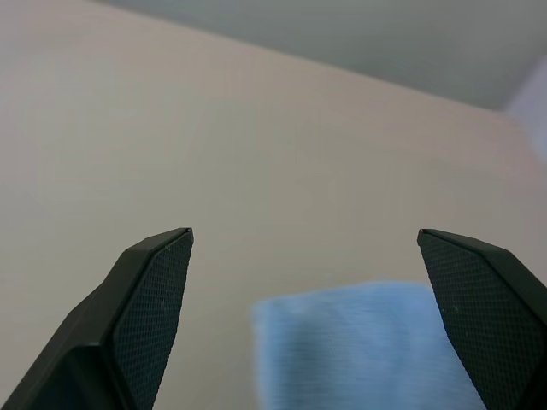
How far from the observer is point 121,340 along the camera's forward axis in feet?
0.194

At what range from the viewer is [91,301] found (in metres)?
0.063

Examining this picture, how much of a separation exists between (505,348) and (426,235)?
0.122 feet

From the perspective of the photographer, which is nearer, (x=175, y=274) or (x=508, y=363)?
(x=508, y=363)

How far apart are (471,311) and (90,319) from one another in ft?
0.266

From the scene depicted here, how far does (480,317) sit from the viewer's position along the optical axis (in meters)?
0.074

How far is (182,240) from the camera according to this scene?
0.310ft

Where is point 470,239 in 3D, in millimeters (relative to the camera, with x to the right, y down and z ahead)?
(50, 9, 84)

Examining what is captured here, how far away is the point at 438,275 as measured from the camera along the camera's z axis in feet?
0.305

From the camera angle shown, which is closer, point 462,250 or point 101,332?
point 101,332

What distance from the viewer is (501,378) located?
67 mm

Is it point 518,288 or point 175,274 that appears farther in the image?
point 175,274

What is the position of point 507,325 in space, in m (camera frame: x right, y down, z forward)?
(0.047, 0.024, 0.066)

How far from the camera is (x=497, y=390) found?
6.9 centimetres

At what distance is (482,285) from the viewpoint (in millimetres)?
73

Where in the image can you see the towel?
(367,341)

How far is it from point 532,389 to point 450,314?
0.026 metres
